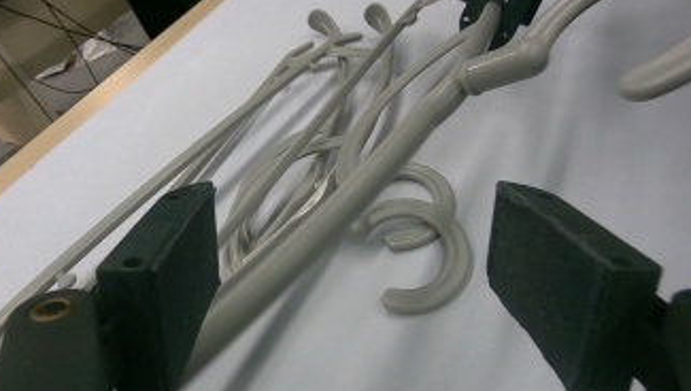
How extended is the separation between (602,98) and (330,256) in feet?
0.66

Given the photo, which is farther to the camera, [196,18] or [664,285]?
[196,18]

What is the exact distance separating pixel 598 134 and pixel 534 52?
156mm

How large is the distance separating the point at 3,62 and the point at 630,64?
170.6 cm

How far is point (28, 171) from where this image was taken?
405 mm

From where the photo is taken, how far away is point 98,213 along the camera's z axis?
1.105 ft

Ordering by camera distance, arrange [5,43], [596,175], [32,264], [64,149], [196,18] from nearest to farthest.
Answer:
[596,175] < [32,264] < [64,149] < [196,18] < [5,43]

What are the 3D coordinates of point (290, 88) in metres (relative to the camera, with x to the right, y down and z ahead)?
(-0.049, -0.094, 0.398)

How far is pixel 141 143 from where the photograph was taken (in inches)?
15.46

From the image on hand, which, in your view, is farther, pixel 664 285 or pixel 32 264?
pixel 32 264

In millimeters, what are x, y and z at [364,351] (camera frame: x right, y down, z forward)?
(8, 73, 220)

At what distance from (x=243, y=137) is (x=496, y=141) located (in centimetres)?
18.9

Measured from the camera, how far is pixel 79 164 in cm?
39.3

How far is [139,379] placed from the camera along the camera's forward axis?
7.1 centimetres

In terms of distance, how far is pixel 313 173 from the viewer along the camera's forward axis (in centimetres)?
30.1

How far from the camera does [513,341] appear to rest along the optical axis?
209 millimetres

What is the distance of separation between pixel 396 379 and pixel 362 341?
0.080ft

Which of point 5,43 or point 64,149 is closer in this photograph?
point 64,149

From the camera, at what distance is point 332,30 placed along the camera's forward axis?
1.360ft

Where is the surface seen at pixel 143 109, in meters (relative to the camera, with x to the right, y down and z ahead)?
(-0.197, -0.084, 0.435)

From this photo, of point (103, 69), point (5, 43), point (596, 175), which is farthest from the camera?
point (103, 69)

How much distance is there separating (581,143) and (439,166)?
0.08m

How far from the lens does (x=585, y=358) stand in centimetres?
7.4
